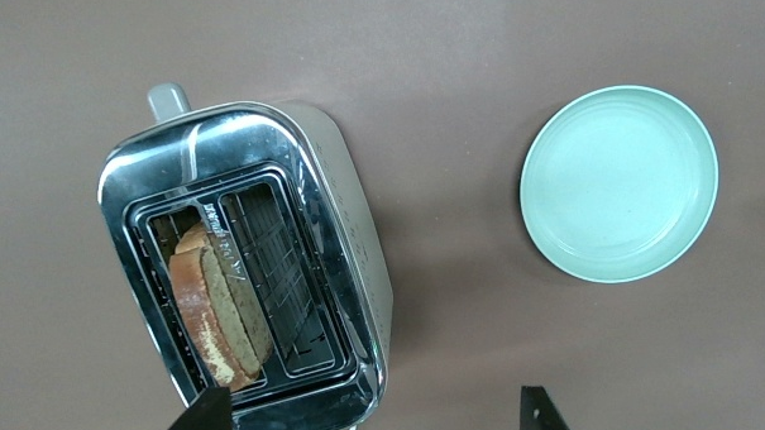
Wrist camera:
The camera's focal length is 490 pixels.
Input: Seen from my wrist camera, is the pale green plate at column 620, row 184 above or below my line, and how far (cm)?
Output: Up: 6.0 centimeters
Input: Give the end-effector-frame move to the chrome two-slot toaster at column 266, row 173, all three parts. Answer in cm.
Output: Left: 8.2 centimeters, up: 7.3 centimeters, forward: 15.9 centimeters
Input: if the hand moves 10 centimeters straight ahead, does it still fall short of the pale green plate
(Y/N)
Output: Y
Input: Find the left/right offset of the pale green plate relative to the tips of the gripper. Answer in cm.
Output: Right: 22.8 centimeters
